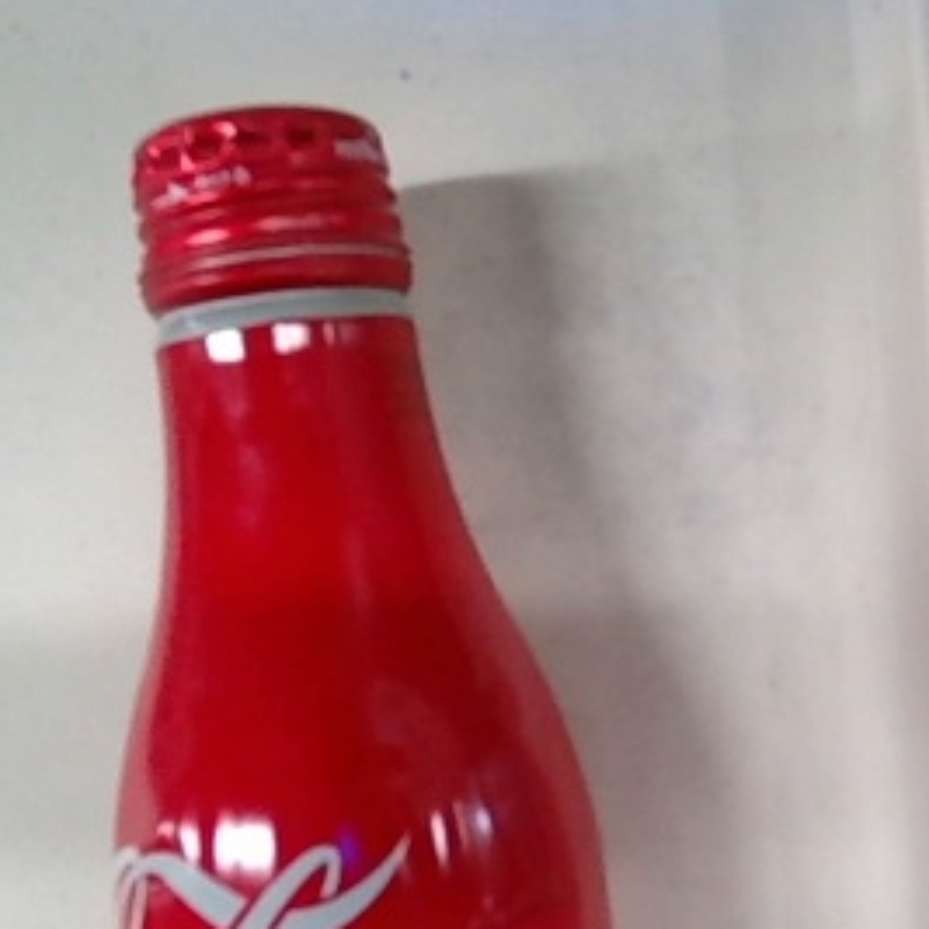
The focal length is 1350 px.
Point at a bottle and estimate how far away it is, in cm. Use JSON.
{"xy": [363, 888], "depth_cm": 12.6}
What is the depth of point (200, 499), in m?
0.135
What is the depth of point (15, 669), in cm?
18.7
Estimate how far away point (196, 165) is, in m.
0.133
